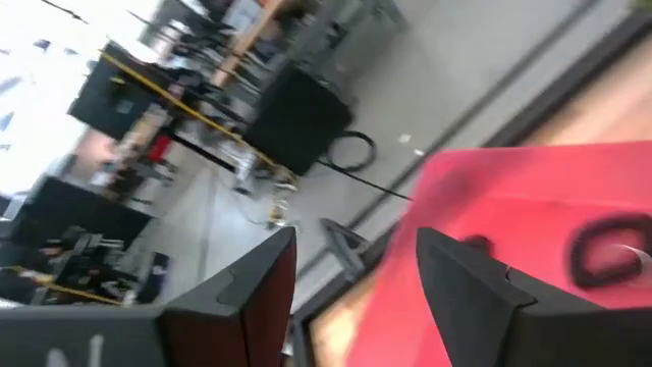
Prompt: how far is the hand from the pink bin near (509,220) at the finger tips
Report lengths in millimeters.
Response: about 225 mm

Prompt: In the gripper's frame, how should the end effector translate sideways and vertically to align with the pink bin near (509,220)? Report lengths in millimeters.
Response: right 145 mm, down 68 mm

